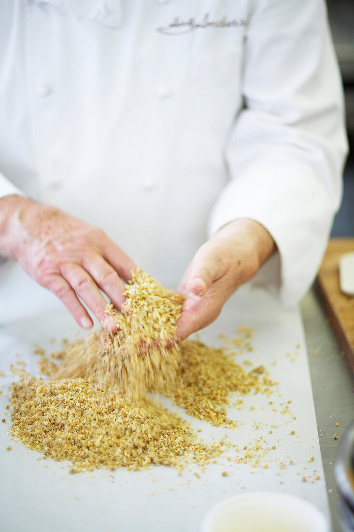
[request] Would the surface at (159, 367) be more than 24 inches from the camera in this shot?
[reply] yes
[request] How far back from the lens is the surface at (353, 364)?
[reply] 36.1 inches
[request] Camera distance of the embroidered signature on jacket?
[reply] 38.9 inches
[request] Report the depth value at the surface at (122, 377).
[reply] 34.0 inches
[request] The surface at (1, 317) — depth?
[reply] 40.5 inches
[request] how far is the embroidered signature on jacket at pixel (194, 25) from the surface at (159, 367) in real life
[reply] 18.8 inches
